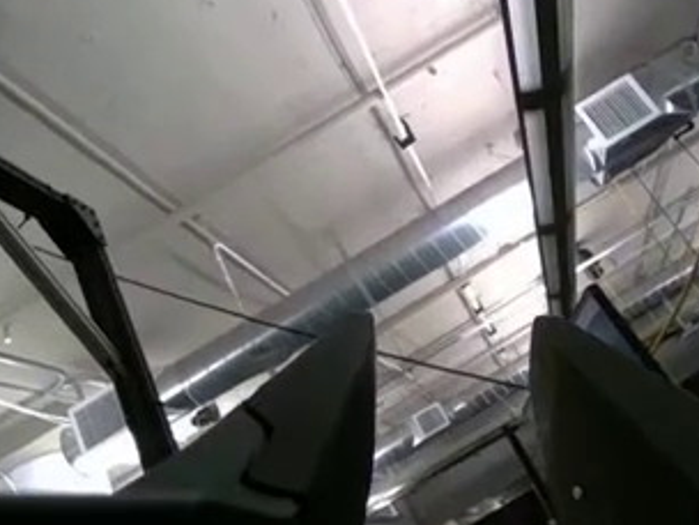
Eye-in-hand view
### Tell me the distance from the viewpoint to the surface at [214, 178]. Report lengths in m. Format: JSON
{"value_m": 3.40}

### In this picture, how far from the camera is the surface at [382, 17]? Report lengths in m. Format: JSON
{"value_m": 2.98}

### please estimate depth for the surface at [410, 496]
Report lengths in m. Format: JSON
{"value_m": 5.81}

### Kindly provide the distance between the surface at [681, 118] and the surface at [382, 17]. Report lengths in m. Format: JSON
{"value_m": 1.78}

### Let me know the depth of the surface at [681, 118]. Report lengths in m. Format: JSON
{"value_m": 3.75}

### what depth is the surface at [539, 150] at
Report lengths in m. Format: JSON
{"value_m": 2.81}

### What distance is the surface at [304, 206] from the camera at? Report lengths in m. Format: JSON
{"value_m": 3.86}

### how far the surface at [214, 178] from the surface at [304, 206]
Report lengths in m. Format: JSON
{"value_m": 0.60}

